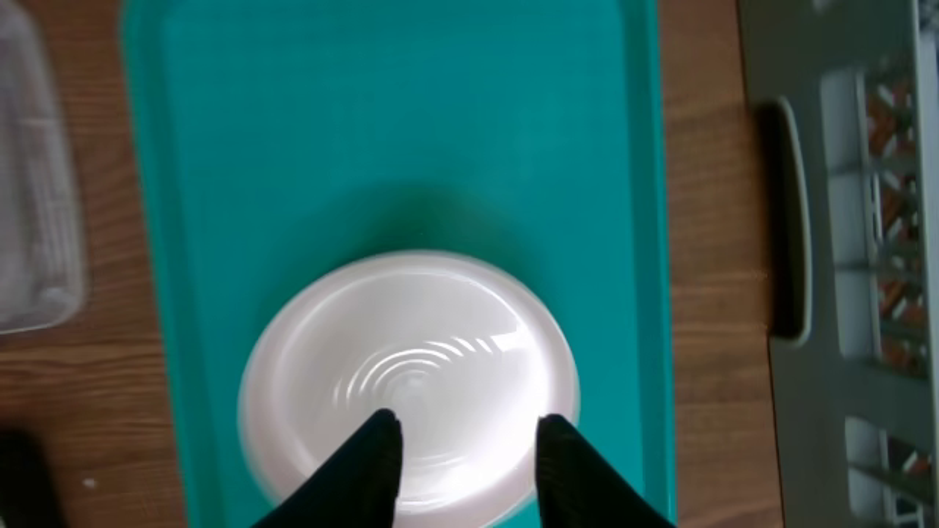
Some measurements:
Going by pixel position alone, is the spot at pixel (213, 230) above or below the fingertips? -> Above
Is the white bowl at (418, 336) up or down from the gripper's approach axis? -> Down
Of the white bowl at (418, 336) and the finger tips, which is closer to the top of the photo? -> The white bowl at (418, 336)
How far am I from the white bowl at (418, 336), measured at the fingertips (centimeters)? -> About 20.0cm
